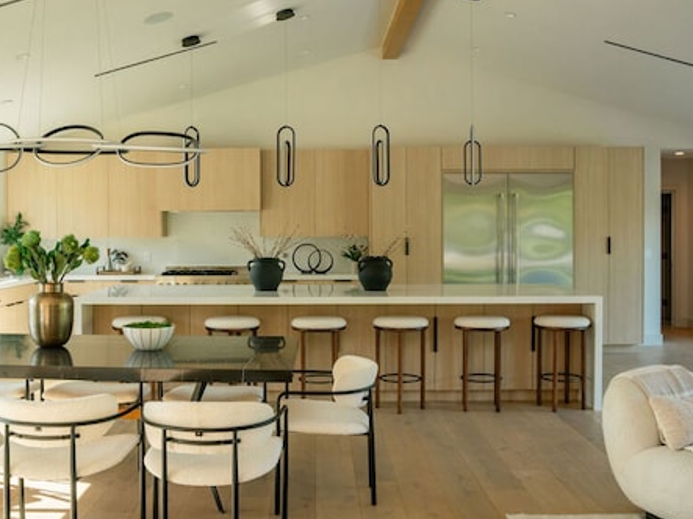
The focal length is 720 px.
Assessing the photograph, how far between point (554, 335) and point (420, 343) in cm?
102

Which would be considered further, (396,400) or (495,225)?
(495,225)

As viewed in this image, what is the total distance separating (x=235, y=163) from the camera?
8.04 m

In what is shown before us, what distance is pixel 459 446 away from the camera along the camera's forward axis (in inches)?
182

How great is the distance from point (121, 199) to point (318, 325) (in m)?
3.80

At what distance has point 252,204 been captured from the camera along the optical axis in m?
8.05

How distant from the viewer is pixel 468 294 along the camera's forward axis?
215 inches

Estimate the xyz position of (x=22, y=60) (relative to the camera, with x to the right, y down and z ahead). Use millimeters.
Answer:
(-2512, -1547, 5419)

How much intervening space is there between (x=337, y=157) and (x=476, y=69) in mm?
2041

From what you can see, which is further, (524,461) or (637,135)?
(637,135)

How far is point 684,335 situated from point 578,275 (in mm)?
2277

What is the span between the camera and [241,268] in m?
8.40

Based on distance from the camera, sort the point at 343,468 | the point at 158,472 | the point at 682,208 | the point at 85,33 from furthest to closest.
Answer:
the point at 682,208 > the point at 85,33 > the point at 343,468 > the point at 158,472

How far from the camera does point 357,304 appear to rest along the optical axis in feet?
18.3

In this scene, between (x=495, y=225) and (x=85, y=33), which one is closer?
(x=85, y=33)

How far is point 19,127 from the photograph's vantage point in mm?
7302

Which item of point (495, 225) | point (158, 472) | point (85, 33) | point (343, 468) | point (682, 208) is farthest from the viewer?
point (682, 208)

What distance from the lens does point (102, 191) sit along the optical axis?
26.3 feet

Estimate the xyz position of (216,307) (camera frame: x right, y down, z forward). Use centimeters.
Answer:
(-103, 38, 564)

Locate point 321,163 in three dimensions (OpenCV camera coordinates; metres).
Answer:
(-0.29, -1.09, 8.15)

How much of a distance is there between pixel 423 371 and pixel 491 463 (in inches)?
52.2

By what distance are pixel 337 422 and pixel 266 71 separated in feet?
18.6

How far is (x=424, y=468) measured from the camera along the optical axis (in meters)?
4.19
